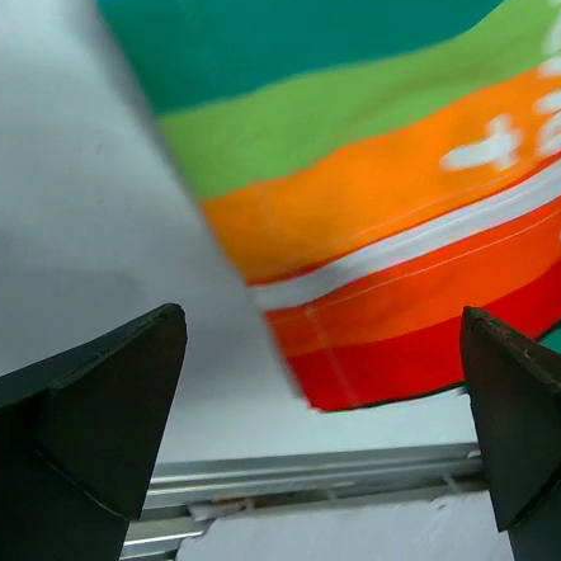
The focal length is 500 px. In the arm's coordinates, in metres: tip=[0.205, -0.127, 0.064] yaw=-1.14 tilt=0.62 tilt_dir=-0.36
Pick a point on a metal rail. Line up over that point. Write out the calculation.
Metal rail: pixel (323, 474)
Where the gripper would land: (270, 259)
Gap right in the picture ≈ 0.026 m
Gap up in the picture ≈ -0.143 m
Picture right, in the arm's axes = (cos(yaw), sin(yaw)) = (cos(-1.14), sin(-1.14)) = (0.418, -0.909)
Picture up, in the arm's axes = (-sin(yaw), cos(yaw)) = (0.909, 0.418)
Move = gap right × picture right + gap up × picture up = 0.026 × (0.418, -0.909) + (-0.143) × (0.909, 0.418) = (-0.119, -0.083) m
Goal = tip + move = (0.205, -0.127) + (-0.119, -0.083) = (0.086, -0.210) m
Length of the move = √((-0.119)² + (-0.083)²) = 0.145 m
Lined up already (within 0.02 m)? 0.145 ≥ 0.02, so no
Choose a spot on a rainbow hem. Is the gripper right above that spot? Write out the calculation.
Rainbow hem: pixel (386, 206)
Where the gripper would land: (270, 259)
Gap right in the picture ≈ 0.043 m
Gap up in the picture ≈ 0.017 m
Picture right, in the arm's axes = (cos(yaw), sin(yaw)) = (cos(-1.14), sin(-1.14)) = (0.418, -0.909)
Picture up, in the arm's axes = (-sin(yaw), cos(yaw)) = (0.909, 0.418)
Move = gap right × picture right + gap up × picture up = 0.043 × (0.418, -0.909) + 0.017 × (0.909, 0.418) = (0.033, -0.032) m
Goal = tip + move = (0.205, -0.127) + (0.033, -0.032) = (0.238, -0.159) m
Length of the move = √(0.033² + (-0.032)²) = 0.046 m
Lined up (within 0.02 m)? 0.046 ≥ 0.02, so no
